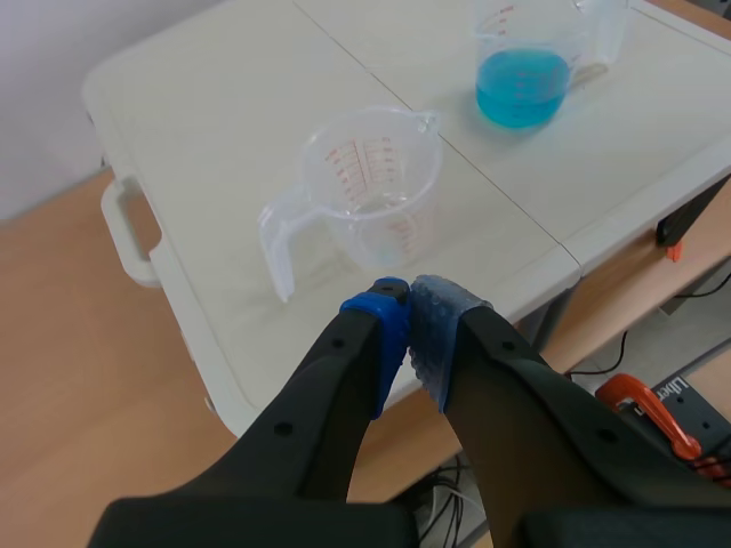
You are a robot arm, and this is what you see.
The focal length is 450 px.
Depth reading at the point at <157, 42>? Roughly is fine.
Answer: About 54 cm from the camera.
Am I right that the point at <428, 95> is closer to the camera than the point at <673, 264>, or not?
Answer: yes
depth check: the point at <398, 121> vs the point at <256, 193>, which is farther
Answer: That would be the point at <256, 193>.
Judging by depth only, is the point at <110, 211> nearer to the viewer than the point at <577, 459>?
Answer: no
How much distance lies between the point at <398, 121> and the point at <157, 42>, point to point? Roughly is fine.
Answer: Somewhere around 41 cm.
